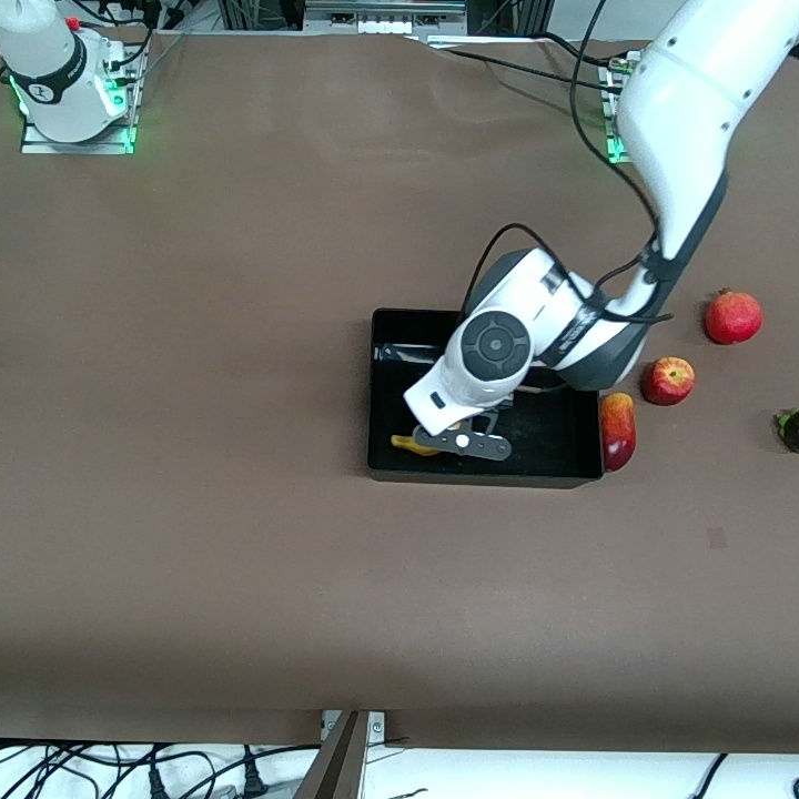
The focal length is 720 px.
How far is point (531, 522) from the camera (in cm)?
105.3
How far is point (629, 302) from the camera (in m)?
0.735
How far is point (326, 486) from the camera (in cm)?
107.1
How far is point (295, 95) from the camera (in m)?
1.284
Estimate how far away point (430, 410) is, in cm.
85.4
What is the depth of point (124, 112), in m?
1.279
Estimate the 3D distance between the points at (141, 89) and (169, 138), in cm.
12.2
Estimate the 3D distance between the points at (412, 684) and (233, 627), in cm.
25.7
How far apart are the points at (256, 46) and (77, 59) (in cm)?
32.9
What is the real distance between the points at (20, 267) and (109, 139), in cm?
28.6
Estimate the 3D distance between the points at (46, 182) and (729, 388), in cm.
117.2
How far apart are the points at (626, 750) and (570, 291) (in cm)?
62.4
